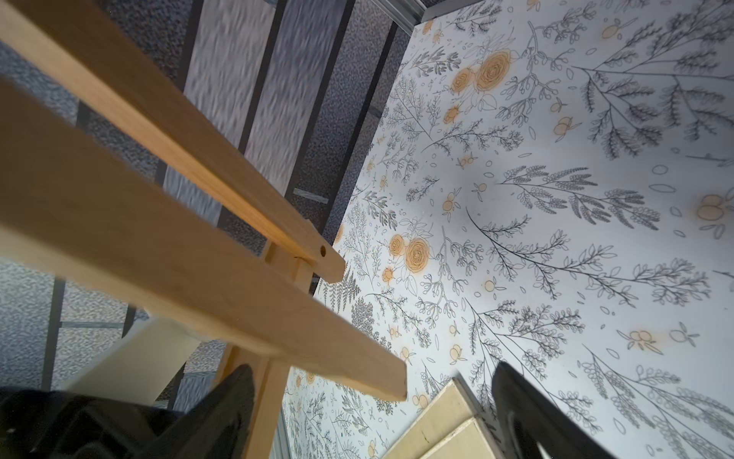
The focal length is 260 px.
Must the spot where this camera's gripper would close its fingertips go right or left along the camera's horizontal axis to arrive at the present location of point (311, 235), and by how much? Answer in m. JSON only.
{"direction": "left", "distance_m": 0.040}

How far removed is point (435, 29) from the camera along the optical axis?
0.37m

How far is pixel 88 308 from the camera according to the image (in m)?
0.40

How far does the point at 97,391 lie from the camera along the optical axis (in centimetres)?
11.8

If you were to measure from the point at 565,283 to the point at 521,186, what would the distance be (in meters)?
0.08

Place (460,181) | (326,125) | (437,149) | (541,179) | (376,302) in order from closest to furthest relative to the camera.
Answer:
1. (541,179)
2. (460,181)
3. (437,149)
4. (376,302)
5. (326,125)

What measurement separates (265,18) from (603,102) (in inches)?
16.46

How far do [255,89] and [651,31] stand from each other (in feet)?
1.43

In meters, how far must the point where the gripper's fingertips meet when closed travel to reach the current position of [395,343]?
0.23

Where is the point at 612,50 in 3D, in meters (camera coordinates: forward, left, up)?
(0.190, -0.179, 0.125)

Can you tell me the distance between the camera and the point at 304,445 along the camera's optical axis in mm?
423

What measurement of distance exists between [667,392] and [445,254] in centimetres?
16.9

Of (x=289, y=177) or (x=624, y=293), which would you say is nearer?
(x=624, y=293)

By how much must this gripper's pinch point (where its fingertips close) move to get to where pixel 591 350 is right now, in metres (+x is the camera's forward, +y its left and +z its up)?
(0.071, -0.143, -0.021)

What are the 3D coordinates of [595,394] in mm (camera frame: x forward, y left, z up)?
(160, -140, -95)

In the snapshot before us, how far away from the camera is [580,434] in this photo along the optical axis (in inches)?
2.55

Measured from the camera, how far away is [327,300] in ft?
1.50

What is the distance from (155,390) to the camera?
0.13 meters

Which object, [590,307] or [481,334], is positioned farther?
[481,334]

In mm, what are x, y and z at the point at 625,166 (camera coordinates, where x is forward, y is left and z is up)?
(171, -170, 40)

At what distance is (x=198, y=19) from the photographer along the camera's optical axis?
33.7 centimetres

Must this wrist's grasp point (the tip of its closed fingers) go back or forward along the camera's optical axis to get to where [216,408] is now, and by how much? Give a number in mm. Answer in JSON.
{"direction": "back", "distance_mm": 19}

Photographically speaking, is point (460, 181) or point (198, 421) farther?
point (460, 181)

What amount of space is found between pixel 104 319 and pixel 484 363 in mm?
567

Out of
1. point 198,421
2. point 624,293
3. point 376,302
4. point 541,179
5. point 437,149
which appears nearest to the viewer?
point 198,421

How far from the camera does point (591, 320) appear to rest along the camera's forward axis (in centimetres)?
16.9

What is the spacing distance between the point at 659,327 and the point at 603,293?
0.093 ft
